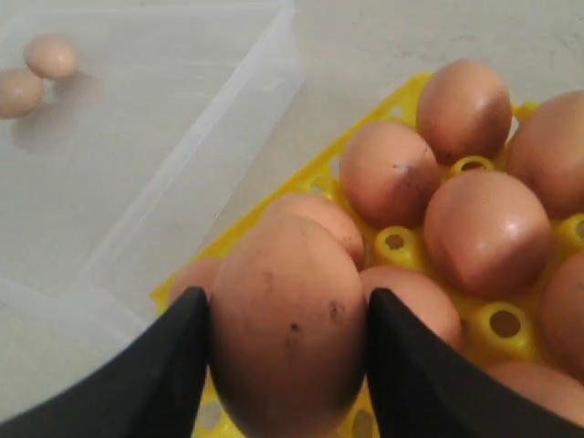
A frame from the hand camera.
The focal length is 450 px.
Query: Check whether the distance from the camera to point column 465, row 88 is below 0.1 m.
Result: no
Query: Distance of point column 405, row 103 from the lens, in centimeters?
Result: ~25.3 cm
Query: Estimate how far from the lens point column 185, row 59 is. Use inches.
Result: ~16.0 in
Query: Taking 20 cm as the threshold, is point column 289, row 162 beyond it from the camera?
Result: yes
